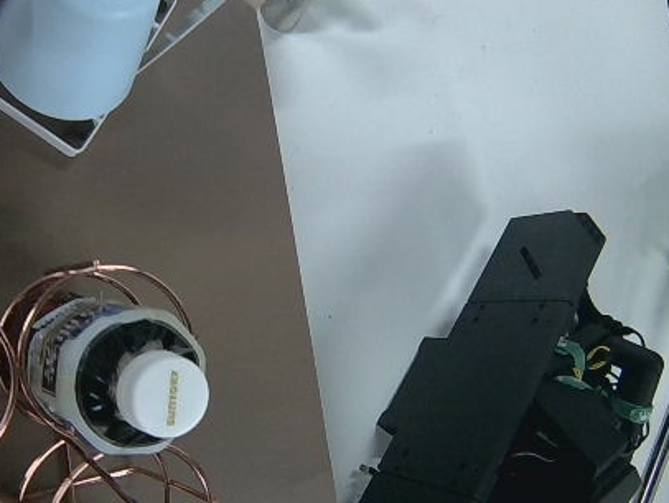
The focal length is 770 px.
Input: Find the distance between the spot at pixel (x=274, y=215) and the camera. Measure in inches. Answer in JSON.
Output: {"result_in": 20.4}
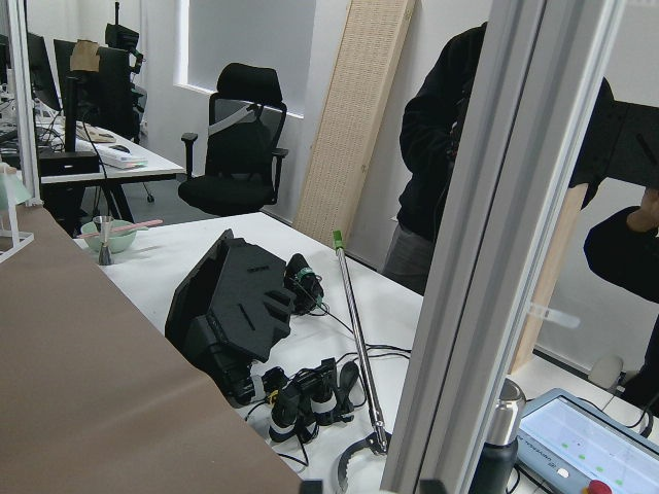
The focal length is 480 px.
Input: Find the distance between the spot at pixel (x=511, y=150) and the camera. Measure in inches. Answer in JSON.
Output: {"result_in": 10.9}
